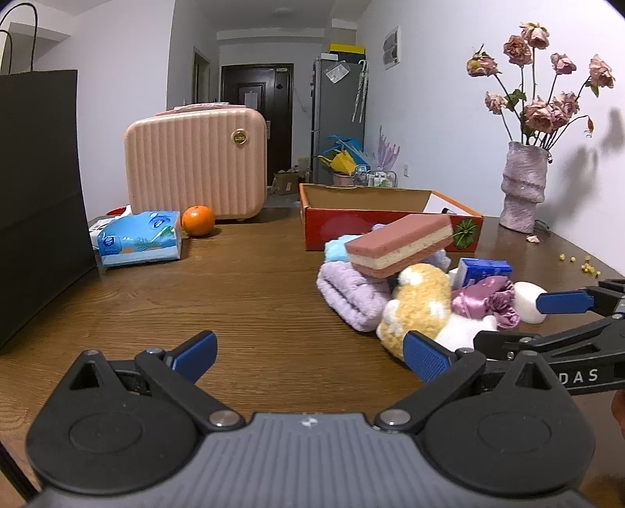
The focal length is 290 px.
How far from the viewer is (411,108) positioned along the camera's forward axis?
1.731 m

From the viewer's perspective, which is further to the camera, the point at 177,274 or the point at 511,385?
the point at 177,274

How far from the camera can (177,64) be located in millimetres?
2234

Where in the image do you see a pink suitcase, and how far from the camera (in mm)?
[195, 160], 522 mm

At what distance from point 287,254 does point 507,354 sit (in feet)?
1.171

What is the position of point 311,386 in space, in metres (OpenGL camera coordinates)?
(0.000, -0.101, -0.221)

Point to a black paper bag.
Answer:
(34, 195)

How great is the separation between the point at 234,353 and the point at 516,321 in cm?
30.5

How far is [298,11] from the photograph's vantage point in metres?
2.842

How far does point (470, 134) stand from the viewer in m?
1.144

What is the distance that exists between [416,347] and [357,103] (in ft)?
10.510

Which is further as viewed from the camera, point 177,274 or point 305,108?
point 305,108

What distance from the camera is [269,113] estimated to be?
169.04 inches

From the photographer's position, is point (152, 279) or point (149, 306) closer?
point (149, 306)

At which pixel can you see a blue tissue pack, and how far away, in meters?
(136, 238), 0.382 meters

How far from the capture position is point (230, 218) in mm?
588

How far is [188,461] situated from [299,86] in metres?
5.016

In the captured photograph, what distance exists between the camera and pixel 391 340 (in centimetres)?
22.9

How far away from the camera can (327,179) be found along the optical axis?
10.124ft

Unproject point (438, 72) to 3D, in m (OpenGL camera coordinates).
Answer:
(0.733, 1.095, -1.313)

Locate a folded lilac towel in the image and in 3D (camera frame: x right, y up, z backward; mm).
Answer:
(352, 288), at (40, -27, -285)
